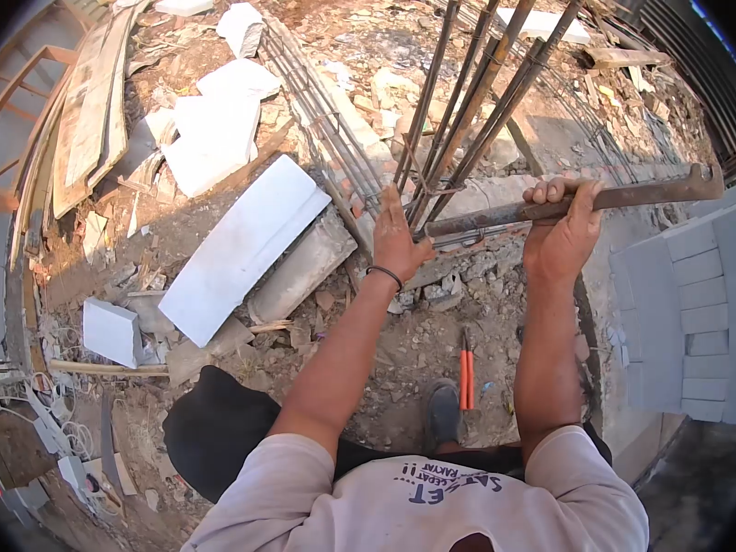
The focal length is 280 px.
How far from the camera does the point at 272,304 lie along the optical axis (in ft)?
2.672

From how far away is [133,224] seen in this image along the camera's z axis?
2.363 ft

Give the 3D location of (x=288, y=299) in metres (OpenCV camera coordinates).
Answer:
(-0.230, 0.068, 0.796)

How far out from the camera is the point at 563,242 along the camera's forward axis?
0.733 feet

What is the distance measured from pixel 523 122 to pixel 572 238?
89.3 cm

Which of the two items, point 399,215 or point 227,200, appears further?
point 227,200

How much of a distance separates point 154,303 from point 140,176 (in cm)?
45.6

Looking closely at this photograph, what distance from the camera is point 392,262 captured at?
17.52 inches

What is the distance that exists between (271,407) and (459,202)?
59.5 centimetres

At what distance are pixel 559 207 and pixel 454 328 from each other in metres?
0.529

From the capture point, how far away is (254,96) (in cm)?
72.6

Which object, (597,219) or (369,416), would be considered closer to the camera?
(597,219)

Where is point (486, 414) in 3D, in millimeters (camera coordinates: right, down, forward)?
(319, 370, 647)

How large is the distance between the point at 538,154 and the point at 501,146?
0.146 meters

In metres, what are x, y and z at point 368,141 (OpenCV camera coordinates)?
(0.002, -0.359, 0.695)

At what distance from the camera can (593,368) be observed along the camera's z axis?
67.6 centimetres

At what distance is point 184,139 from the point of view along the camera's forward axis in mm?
605

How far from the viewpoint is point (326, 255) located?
29.29 inches

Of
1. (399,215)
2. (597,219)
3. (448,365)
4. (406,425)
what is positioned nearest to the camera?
(597,219)

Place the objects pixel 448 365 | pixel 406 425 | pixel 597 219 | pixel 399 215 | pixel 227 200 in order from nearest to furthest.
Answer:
pixel 597 219
pixel 399 215
pixel 406 425
pixel 448 365
pixel 227 200

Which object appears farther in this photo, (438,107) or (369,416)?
(438,107)

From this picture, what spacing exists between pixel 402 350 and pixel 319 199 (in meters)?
0.468

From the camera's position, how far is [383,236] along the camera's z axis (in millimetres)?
467
